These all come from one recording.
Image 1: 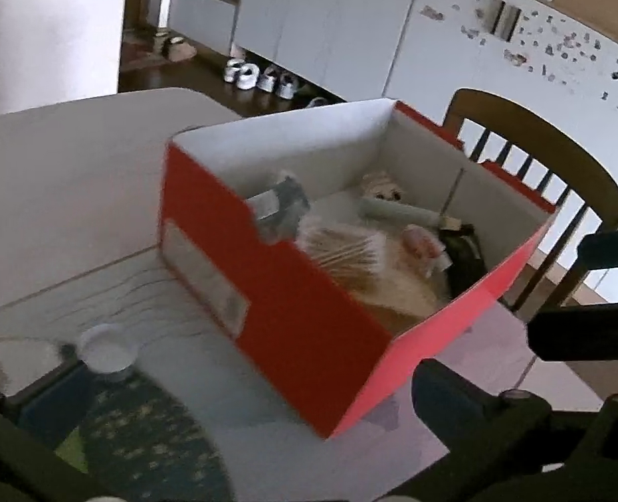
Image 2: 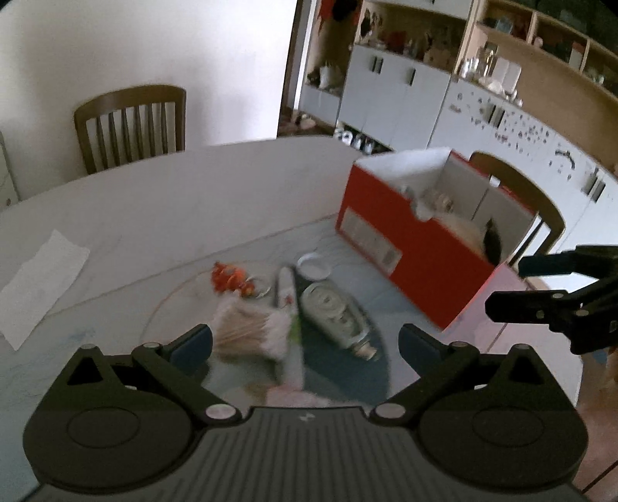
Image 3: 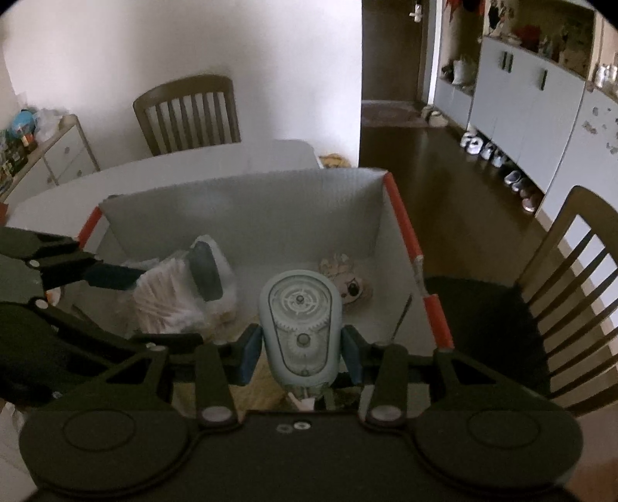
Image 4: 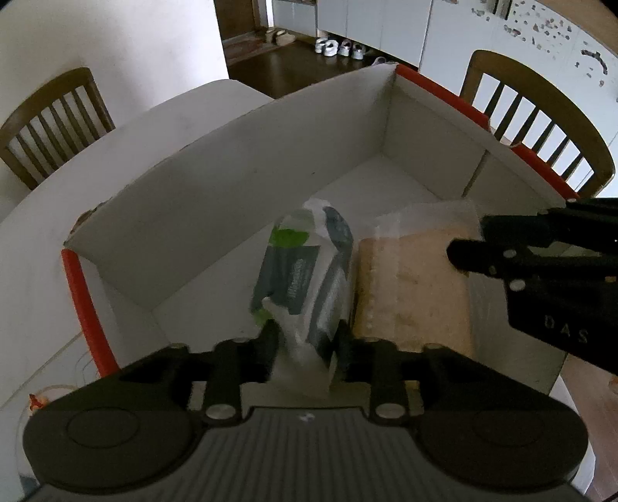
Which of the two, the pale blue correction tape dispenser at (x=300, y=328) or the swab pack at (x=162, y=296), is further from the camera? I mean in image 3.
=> swab pack
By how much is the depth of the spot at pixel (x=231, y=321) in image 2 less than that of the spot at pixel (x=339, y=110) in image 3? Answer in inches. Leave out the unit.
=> 34.2
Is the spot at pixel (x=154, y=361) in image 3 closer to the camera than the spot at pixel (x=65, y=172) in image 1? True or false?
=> true
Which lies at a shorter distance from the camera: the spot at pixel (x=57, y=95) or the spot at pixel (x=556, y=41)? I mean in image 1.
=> spot at pixel (x=57, y=95)
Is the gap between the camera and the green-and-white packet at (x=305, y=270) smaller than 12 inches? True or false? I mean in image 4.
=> true
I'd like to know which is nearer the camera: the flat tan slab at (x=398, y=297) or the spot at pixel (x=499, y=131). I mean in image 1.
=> flat tan slab at (x=398, y=297)
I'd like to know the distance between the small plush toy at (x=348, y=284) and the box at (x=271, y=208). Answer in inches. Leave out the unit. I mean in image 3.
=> 3.8
